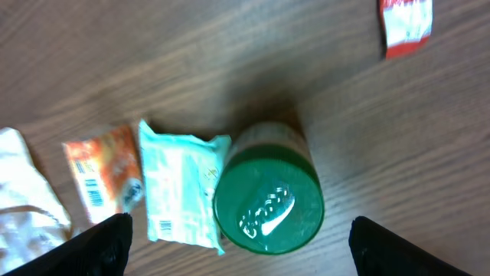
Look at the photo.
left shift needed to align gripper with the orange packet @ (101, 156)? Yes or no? yes
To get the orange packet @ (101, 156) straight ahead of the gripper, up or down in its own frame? down
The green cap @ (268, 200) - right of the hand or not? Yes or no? yes
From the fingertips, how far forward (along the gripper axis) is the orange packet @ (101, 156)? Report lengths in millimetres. 95
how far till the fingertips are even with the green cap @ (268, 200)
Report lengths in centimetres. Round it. 4
